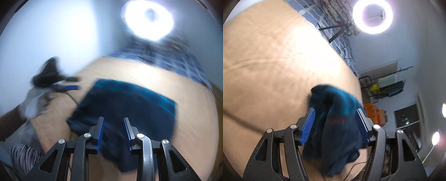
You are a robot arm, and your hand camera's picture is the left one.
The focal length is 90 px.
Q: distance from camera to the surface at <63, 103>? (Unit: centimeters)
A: About 37.6 centimeters from the camera.
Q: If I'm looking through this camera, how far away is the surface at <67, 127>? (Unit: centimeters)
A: 28.8 centimeters from the camera.
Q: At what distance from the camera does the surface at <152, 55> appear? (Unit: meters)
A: It's roughly 0.657 meters from the lens.
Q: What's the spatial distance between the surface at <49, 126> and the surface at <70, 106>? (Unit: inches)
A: Roughly 5.6 inches in a straight line.
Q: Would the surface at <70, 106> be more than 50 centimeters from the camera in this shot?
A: No
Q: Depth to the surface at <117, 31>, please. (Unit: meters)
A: That's 0.709 meters.
